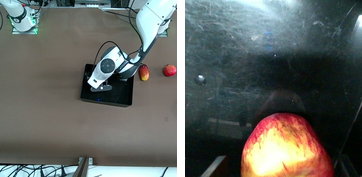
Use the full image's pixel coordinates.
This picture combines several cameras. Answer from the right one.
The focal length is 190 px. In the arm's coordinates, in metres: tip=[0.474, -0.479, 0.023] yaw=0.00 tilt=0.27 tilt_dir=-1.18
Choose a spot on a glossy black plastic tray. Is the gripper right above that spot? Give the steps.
Glossy black plastic tray: at (212, 27)
Where the gripper would land: (284, 159)
Error right in the image ~ -0.051 m
Error up in the image ~ 0.110 m
Image right, in the arm's axes = (cos(yaw), sin(yaw)) = (cos(0.00), sin(0.00)) = (1.000, 0.000)
Image up, in the arm's axes = (-sin(yaw), cos(yaw)) = (0.000, 1.000)
Move = error right * image right + error up * image up = -0.051 * (1.000, 0.000) + 0.110 * (0.000, 1.000) = (-0.051, 0.110) m
New position = tip + move = (0.474, -0.479) + (-0.051, 0.110) = (0.423, -0.369) m
Length of the move = sqrt((-0.051)**2 + 0.110**2) = 0.121 m
Lined up (within 0.02 m)? 0.121 >= 0.02, so no
